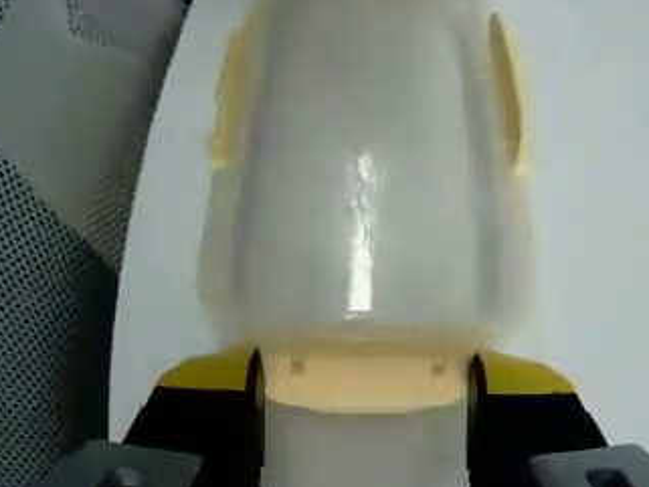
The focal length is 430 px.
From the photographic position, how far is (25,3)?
5.65 inches

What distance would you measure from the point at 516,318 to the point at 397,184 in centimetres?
7.3

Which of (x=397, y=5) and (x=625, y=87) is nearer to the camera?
(x=397, y=5)

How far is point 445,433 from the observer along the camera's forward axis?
149 mm

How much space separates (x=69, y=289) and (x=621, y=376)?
0.839ft

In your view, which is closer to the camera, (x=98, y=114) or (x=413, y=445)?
(x=413, y=445)

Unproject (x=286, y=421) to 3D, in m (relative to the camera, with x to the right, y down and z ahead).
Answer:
(-0.016, 0.070, 0.157)

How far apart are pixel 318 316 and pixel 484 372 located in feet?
0.18

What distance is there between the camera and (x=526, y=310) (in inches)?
6.14

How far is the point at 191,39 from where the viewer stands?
0.22 m

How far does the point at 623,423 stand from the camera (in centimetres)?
13.8

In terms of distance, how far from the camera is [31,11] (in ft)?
0.49

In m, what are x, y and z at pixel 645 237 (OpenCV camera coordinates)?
(0.147, 0.004, 0.158)

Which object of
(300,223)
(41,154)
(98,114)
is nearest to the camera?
(300,223)

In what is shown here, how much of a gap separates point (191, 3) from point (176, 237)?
6.52 inches

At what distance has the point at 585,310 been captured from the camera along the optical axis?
0.505ft

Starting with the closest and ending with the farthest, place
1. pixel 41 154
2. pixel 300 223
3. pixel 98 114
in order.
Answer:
1. pixel 300 223
2. pixel 41 154
3. pixel 98 114

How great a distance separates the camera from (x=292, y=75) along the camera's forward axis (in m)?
0.15

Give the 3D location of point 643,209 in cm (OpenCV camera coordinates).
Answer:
(15.0, -0.9, 16.1)

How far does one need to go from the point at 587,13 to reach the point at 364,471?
10.68 inches

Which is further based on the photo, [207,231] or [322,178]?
[207,231]

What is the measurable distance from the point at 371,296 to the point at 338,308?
0.036ft

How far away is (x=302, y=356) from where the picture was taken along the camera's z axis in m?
0.13
